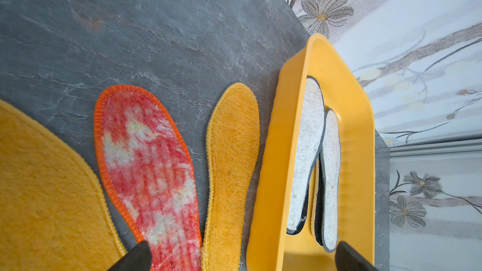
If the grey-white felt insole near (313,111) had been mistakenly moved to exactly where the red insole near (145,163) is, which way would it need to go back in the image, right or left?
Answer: right
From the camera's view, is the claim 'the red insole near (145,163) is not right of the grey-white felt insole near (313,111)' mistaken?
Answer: no
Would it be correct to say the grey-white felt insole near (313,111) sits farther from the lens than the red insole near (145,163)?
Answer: yes
